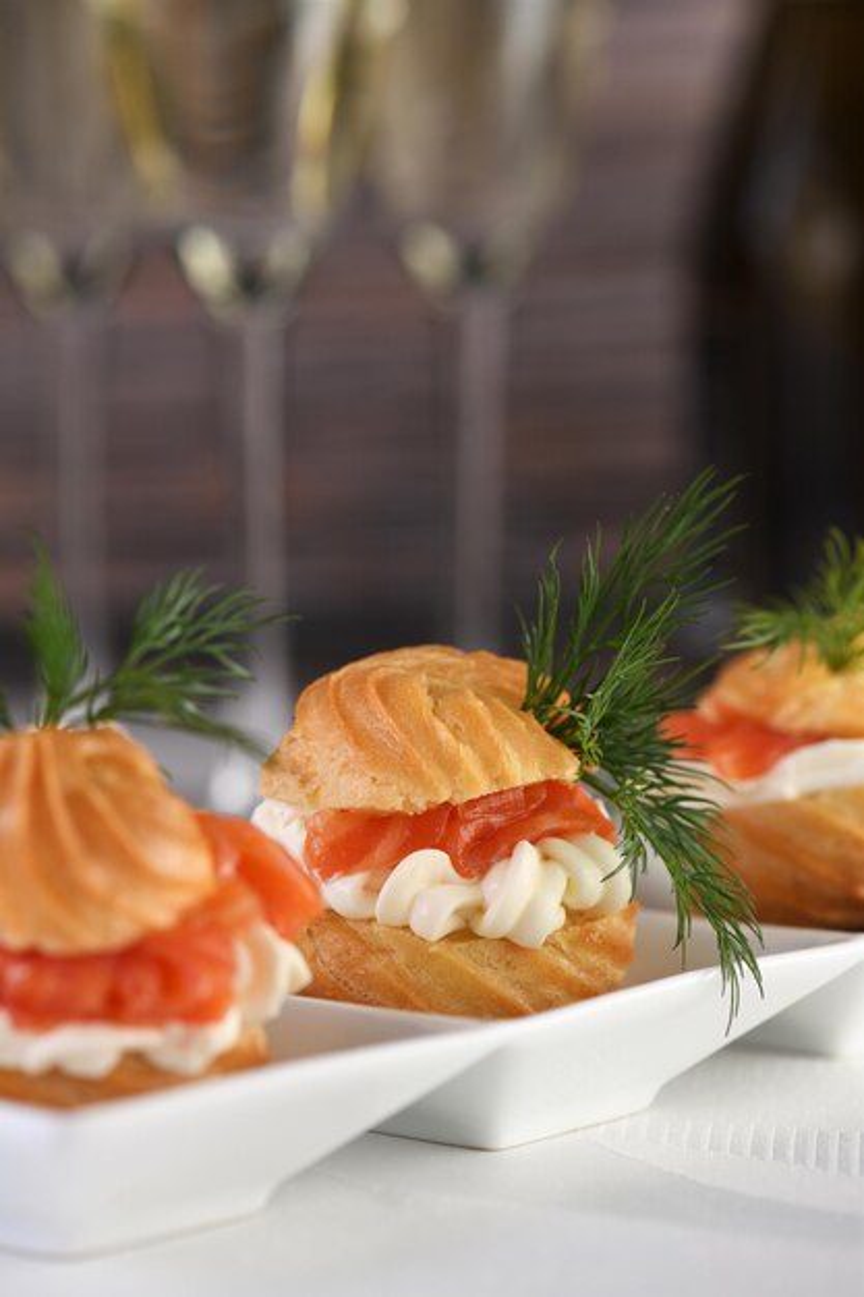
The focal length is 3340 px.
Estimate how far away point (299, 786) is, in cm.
46.3
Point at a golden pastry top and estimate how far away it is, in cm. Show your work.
Pixel: (415, 736)
Edge pixels: (270, 757), (535, 719)
Size in the image = sqrt((535 - 270)**2 + (757 - 719)**2) = 268 px
Actual size ~ 3.7 cm
Depth = focal length * actual size / size in the image = 3340 * 3.7 / 268 = 46.1 cm
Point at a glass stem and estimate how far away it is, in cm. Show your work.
Pixel: (266, 512)
Edge pixels: (262, 309), (270, 736)
Size in the image = sqrt((270 - 262)**2 + (736 - 309)**2) = 427 px
Actual size ~ 10.6 cm
Depth = focal length * actual size / size in the image = 3340 * 10.6 / 427 = 82.9 cm
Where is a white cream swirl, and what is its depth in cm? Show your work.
Pixel: (473, 904)
Edge pixels: (253, 821), (626, 896)
Size in the image = sqrt((626 - 253)**2 + (896 - 821)**2) = 380 px
Actual size ~ 5.2 cm
Depth = focal length * actual size / size in the image = 3340 * 5.2 / 380 = 45.7 cm
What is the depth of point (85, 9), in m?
0.75
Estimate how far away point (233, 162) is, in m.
0.75
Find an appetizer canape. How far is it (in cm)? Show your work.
Pixel: (508, 794)
Edge pixels: (326, 997), (728, 487)
Size in the image = sqrt((728 - 326)**2 + (997 - 487)**2) = 649 px
Actual size ~ 9.0 cm
Depth = focal length * actual size / size in the image = 3340 * 9.0 / 649 = 46.3 cm
